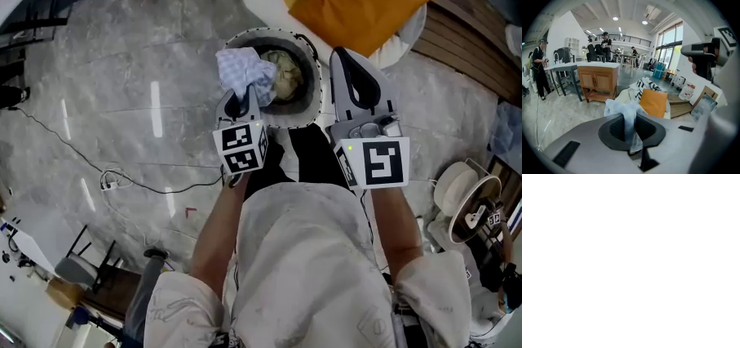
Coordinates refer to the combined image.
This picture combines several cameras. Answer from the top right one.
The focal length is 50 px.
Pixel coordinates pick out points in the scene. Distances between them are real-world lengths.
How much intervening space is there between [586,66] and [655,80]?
239.3 centimetres

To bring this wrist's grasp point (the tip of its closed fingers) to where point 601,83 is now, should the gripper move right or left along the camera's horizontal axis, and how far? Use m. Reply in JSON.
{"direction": "left", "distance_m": 0.414}

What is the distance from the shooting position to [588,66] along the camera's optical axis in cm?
56.2

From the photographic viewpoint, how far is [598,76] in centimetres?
63.2

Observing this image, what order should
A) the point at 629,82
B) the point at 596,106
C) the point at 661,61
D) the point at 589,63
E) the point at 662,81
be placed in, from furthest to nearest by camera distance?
the point at 661,61 > the point at 662,81 > the point at 629,82 > the point at 596,106 > the point at 589,63

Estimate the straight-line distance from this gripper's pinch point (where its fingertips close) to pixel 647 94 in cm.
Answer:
69.8

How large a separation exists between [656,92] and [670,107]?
2.290 ft

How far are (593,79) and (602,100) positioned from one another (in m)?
0.460

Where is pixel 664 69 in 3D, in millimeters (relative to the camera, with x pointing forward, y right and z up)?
(2447, 1874, 969)

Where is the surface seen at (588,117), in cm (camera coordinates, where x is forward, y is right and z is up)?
(68.6, -73.8, -53.9)

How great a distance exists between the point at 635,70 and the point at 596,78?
327.8cm

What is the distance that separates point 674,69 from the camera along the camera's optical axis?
8.856ft

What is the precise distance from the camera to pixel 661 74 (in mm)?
2578

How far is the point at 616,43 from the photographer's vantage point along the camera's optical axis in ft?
15.868

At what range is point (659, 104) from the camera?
0.602 meters

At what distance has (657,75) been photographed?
2685 millimetres

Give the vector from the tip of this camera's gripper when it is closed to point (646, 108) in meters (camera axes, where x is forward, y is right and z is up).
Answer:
(0.509, 0.204, -0.224)

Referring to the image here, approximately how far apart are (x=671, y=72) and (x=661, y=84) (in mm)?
1401

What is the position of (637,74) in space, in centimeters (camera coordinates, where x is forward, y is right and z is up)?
(263.6, 36.4, 67.4)

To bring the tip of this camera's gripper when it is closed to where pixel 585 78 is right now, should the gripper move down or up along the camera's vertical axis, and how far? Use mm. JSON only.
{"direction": "up", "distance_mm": 182}

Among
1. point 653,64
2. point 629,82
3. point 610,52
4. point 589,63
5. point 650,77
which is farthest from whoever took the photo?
point 653,64

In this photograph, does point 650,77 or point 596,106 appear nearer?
point 596,106

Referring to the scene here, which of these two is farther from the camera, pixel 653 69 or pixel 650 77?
pixel 653 69

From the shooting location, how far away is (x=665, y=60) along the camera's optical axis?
346.3 cm

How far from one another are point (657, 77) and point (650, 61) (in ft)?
10.512

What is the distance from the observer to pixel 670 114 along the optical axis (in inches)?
30.42

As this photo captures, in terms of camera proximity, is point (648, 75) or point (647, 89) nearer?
point (647, 89)
